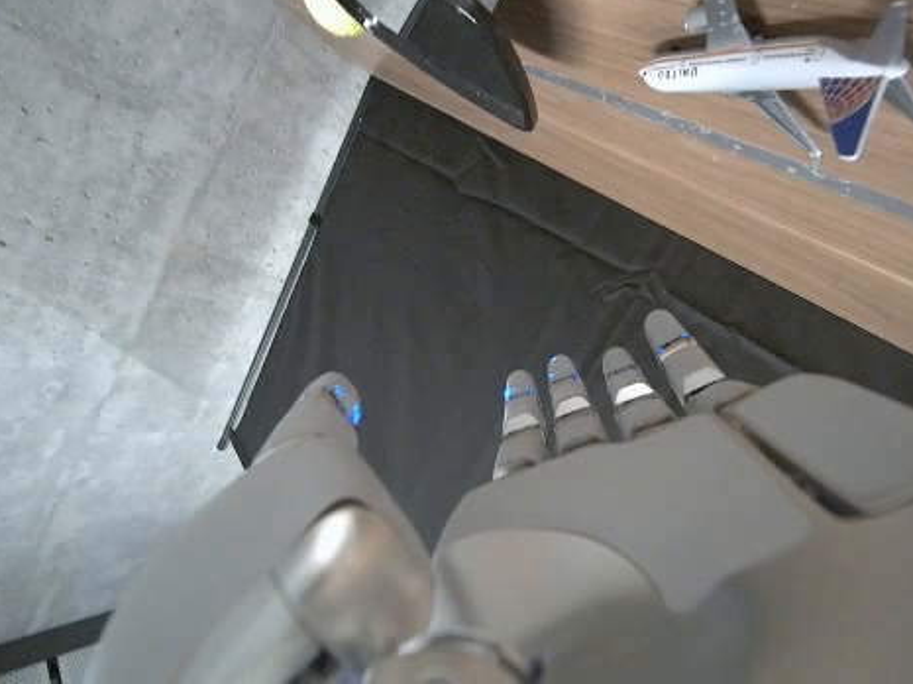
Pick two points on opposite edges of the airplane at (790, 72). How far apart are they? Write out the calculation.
Actual span ≈ 11.6 cm
Edge pixels: (659, 55), (912, 89)
Apparent span = √((912 − 659)² + (89 − 55)²) = 255 px
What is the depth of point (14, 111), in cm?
70.4
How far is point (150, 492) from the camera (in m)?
1.15
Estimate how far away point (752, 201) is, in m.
0.35
